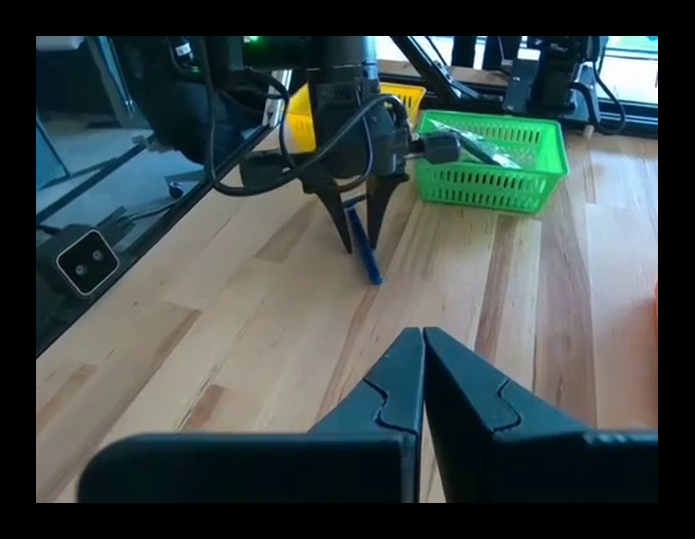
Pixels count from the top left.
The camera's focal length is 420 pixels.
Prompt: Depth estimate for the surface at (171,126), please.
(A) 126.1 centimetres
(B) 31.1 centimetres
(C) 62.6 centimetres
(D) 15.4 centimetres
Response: (A)

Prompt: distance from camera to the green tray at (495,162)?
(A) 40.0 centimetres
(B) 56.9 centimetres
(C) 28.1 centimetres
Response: (A)

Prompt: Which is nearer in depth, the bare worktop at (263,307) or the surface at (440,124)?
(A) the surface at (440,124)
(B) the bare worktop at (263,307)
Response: (B)

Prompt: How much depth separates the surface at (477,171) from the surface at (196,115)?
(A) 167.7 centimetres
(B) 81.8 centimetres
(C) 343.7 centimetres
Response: (B)

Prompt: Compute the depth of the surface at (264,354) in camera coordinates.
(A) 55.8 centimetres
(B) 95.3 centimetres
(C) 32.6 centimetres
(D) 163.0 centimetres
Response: (C)

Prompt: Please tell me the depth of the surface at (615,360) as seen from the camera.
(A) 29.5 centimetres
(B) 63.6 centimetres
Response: (A)

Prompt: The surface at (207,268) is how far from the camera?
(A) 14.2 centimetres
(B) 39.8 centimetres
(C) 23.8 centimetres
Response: (B)

